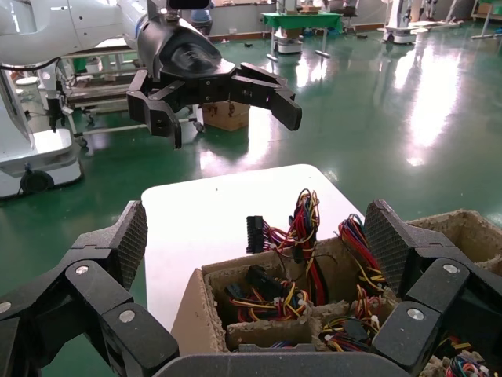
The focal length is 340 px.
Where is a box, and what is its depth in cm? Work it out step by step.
Pixel: (225, 114)
Edge pixels: (203, 115), (248, 115)
Apparent span = 248 − 203 = 45 px
True span ≈ 44.1 cm
Distance from the camera = focal length × true span ÷ apparent span = 340 × 44.1 ÷ 45 = 333.2 cm
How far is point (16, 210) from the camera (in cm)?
205.3
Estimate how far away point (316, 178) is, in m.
0.997
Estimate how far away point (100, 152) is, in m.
2.671
